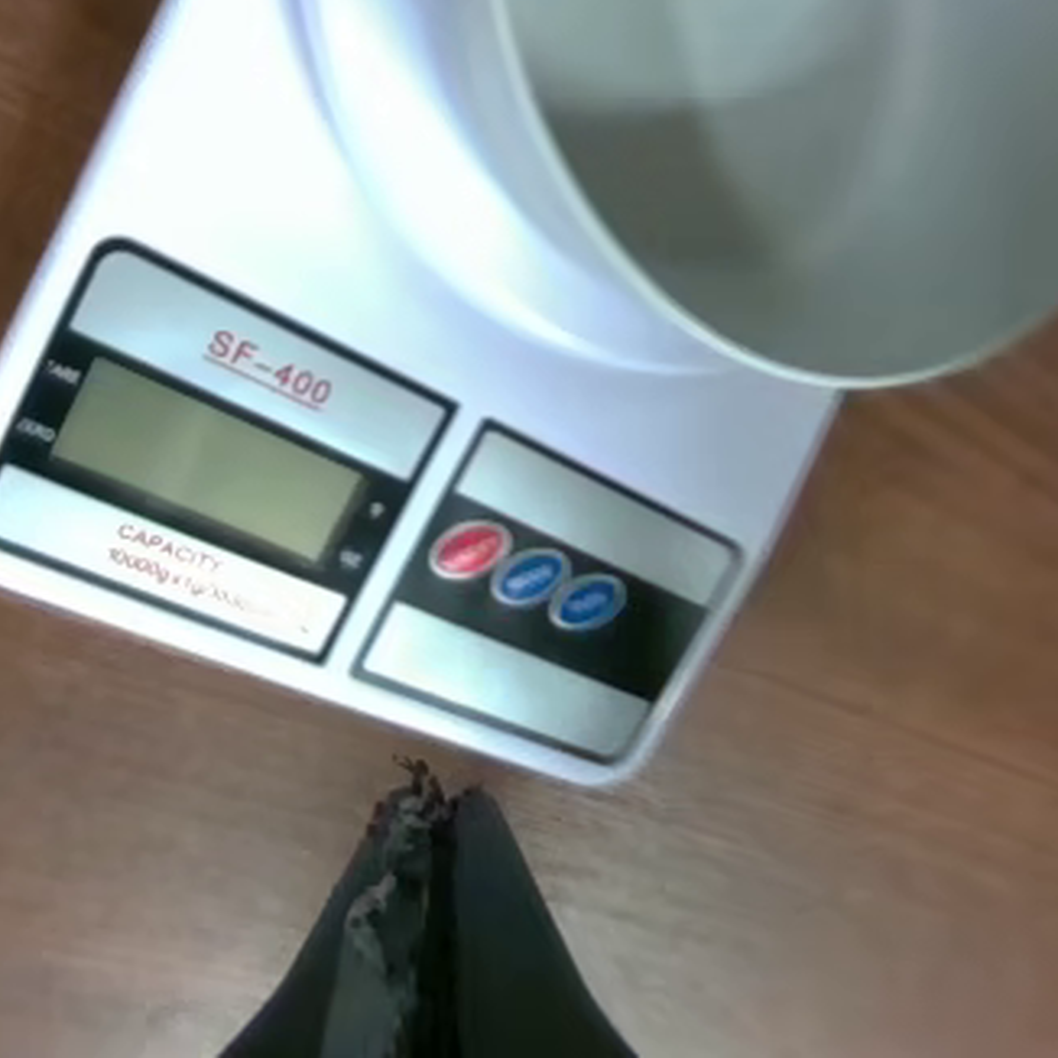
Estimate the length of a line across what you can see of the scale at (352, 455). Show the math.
Real span: about 15.5 cm
Edge pixels: (86, 173), (791, 504)
Apparent span = sqrt((791 - 86)^2 + (504 - 173)^2) = 779 px
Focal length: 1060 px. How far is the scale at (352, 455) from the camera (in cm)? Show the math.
Distance = focal length * real span / apparent span = 1060 * 15.5 / 779 = 21.1 cm
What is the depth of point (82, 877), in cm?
20.7
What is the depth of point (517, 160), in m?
0.14
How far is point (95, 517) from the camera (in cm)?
18.1
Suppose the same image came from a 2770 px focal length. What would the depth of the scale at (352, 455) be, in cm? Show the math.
Distance = focal length * real span / apparent span = 2770 * 15.5 / 779 = 55.1 cm
